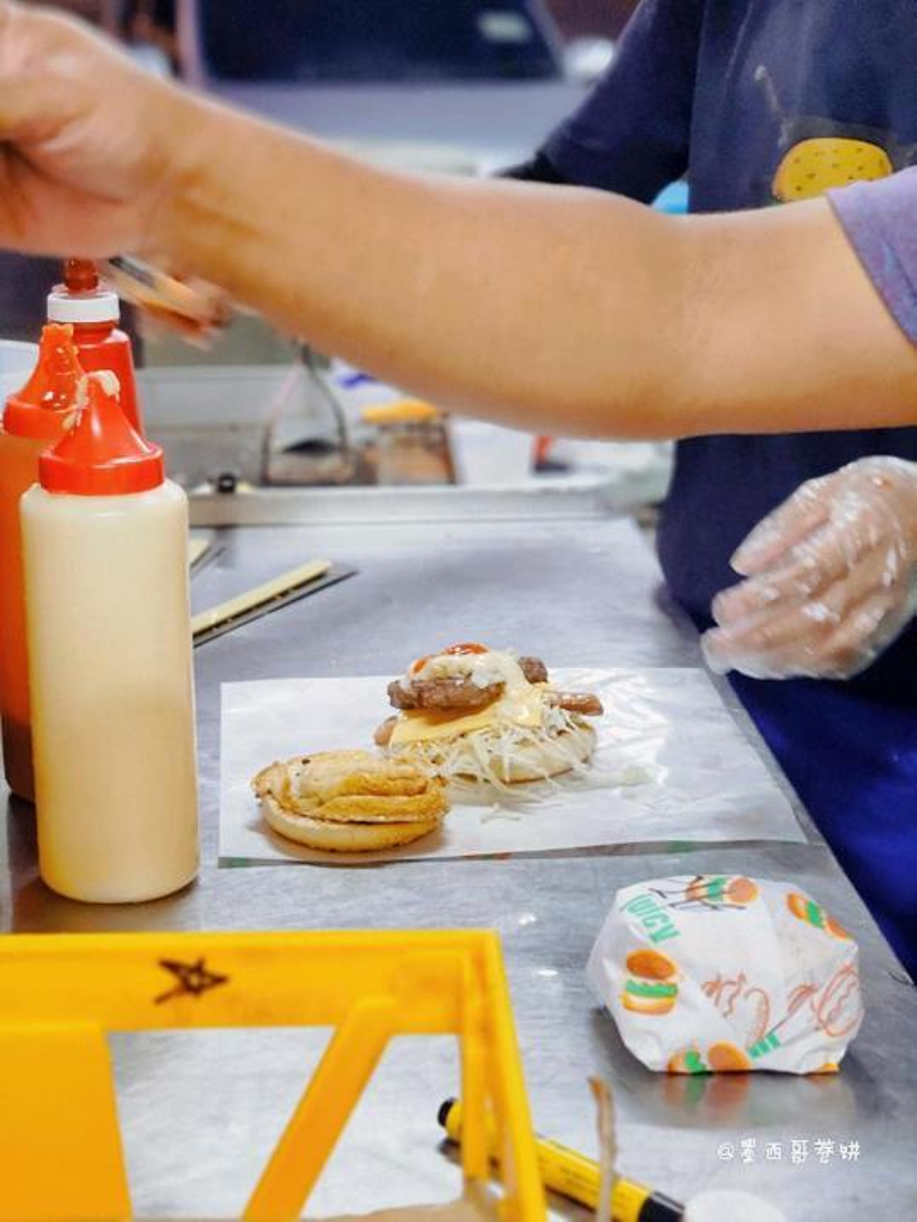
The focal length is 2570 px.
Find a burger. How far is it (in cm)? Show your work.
Position in the image: (488, 718)
Edges: (391, 703), (594, 730)
Apparent size = √((594 - 391)² + (730 - 703)²) = 205 px
Actual size ≈ 11.4 cm
Depth = focal length × actual size / apparent size = 2570 × 11.4 / 205 = 142.9 cm
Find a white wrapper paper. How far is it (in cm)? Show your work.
Position in the image: (599, 806)
Edges: (225, 760), (772, 781)
Apparent size = √((772 - 225)² + (781 - 760)²) = 547 px
Actual size ≈ 30.1 cm
Depth = focal length × actual size / apparent size = 2570 × 30.1 / 547 = 141.4 cm
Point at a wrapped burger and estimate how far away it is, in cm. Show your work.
Position in the image: (728, 977)
Edges: (595, 950), (861, 1004)
Apparent size = √((861 - 595)² + (1004 - 950)²) = 271 px
Actual size ≈ 11.9 cm
Depth = focal length × actual size / apparent size = 2570 × 11.9 / 271 = 112.9 cm
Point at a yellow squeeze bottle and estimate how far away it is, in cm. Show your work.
Position in the image: (108, 663)
Edges: (98, 377), (123, 899)
Apparent size = √((123 - 98)² + (899 - 377)²) = 523 px
Actual size ≈ 24.7 cm
Depth = focal length × actual size / apparent size = 2570 × 24.7 / 523 = 121.4 cm
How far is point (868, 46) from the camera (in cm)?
158.8
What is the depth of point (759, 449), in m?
1.688
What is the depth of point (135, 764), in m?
1.219
